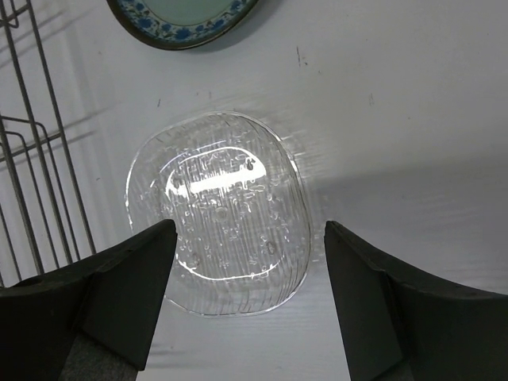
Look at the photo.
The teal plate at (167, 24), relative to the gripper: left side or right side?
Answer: I'm going with left.
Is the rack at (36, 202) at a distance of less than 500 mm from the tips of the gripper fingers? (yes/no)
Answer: yes
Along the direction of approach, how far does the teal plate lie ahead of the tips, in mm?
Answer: 160 mm.
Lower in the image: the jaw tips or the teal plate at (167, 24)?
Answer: The jaw tips are lower in the image.
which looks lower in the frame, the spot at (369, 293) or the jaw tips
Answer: The spot at (369, 293) is lower in the frame.
